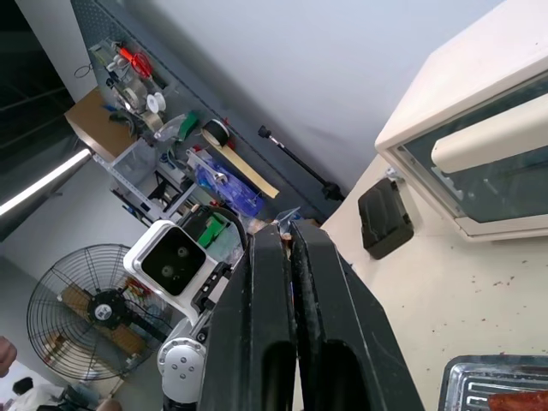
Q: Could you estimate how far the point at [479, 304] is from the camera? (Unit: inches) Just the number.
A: 14.0
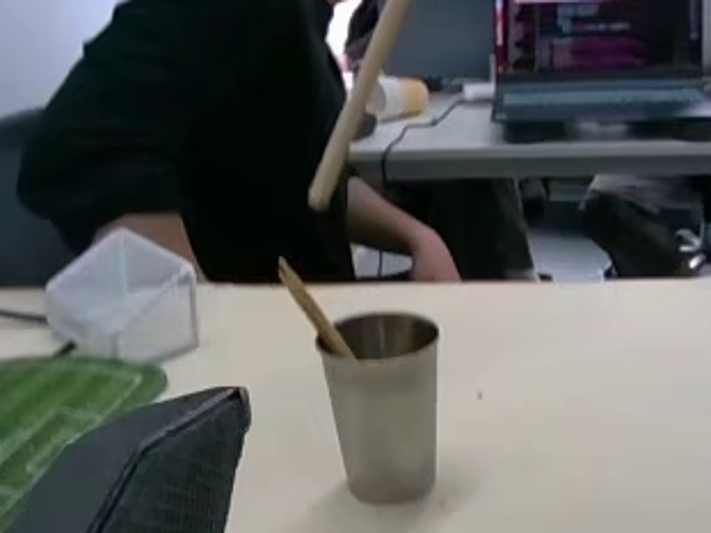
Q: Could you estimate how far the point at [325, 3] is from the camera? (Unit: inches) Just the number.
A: 41.7
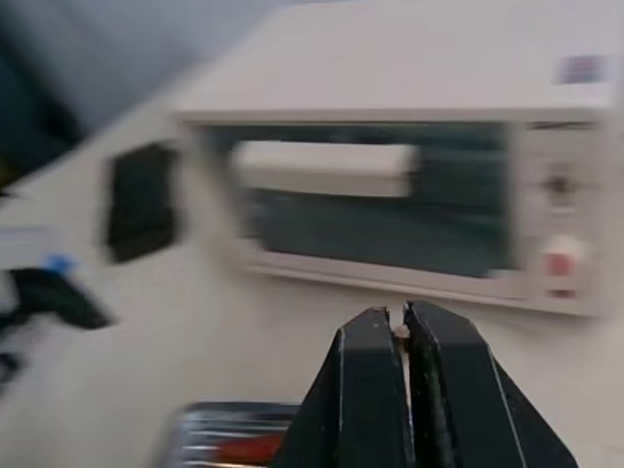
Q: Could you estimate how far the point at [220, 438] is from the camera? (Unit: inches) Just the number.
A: 17.5
